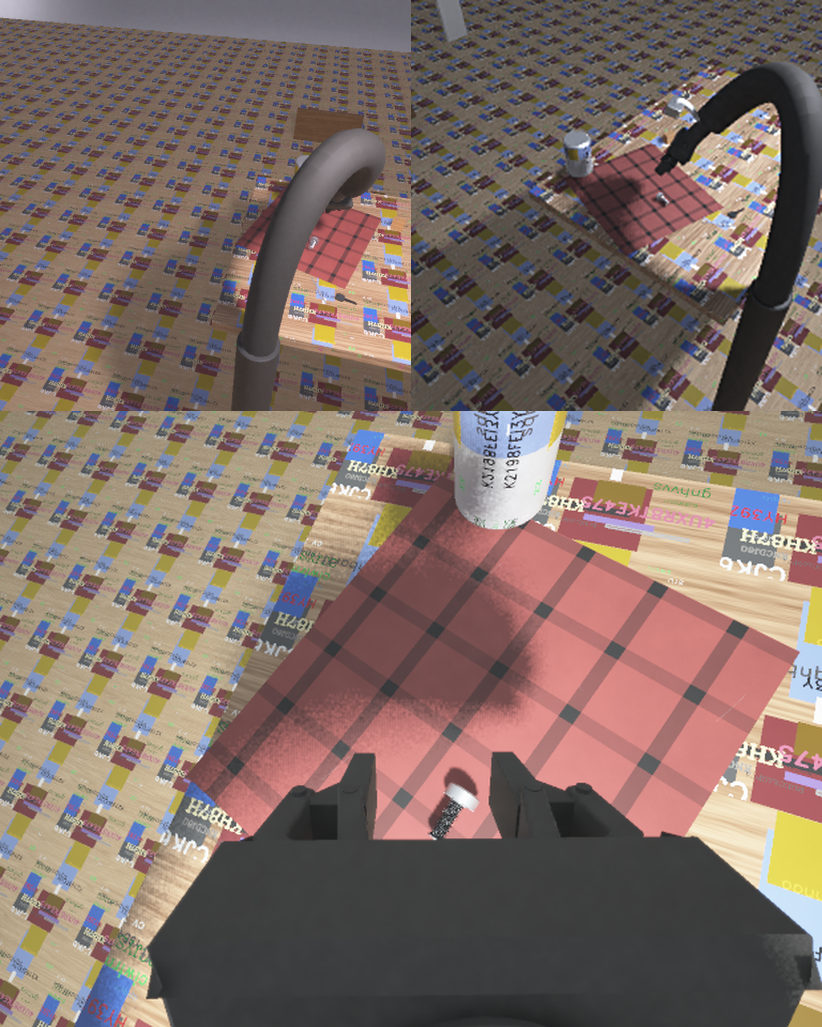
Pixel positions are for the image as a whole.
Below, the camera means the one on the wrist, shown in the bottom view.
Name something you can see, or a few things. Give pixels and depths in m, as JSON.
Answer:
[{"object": "bolt", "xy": [453, 810], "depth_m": 0.250}, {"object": "can", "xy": [505, 459], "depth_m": 0.254}]

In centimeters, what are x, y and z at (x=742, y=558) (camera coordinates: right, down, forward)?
(24.2, -11.8, 28.6)

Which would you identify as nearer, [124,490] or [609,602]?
[609,602]

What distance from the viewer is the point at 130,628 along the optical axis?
1291 millimetres

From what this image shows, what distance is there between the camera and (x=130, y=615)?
1307 mm

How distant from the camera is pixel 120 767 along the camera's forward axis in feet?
3.809

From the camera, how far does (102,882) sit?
1.073 m

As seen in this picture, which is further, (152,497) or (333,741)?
(152,497)

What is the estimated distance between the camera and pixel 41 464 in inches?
61.67

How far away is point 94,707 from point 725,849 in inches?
61.17

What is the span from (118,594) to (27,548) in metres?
0.495

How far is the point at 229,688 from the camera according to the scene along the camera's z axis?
3.879 feet

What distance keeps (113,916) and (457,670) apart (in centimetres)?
126.2

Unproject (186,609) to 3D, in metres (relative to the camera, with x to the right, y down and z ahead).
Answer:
(-0.741, -0.362, 1.283)

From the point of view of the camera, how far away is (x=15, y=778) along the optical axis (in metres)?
1.198

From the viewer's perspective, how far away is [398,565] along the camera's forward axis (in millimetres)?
322

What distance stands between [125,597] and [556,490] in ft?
4.945

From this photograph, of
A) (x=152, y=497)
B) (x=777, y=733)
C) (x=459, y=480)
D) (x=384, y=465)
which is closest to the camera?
(x=777, y=733)
